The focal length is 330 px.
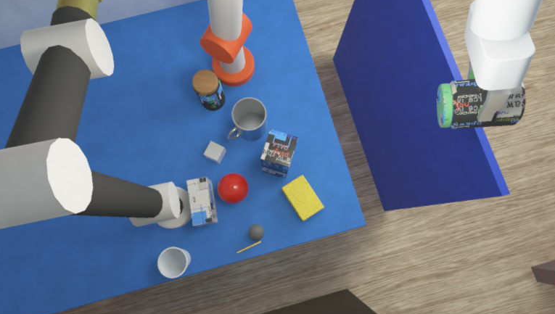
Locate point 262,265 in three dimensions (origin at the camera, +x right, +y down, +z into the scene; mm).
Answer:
(-68, 506, 1546)

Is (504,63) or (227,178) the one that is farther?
(227,178)

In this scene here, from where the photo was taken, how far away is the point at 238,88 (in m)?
0.98

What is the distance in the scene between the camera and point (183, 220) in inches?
34.11

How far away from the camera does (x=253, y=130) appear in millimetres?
853

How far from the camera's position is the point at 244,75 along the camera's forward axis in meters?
0.95

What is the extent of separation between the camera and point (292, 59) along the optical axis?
39.50 inches

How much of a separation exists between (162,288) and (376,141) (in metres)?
1.18

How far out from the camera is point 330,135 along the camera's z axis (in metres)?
0.96

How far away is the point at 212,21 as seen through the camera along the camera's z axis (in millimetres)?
719

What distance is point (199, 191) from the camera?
0.84m

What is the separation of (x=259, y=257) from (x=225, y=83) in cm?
91.0

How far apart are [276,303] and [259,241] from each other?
2.519 feet

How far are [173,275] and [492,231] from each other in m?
1.50

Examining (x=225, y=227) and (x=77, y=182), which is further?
(x=225, y=227)

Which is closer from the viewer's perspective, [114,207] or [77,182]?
[77,182]

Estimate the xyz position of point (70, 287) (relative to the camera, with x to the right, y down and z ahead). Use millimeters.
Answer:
(-547, 344, 860)
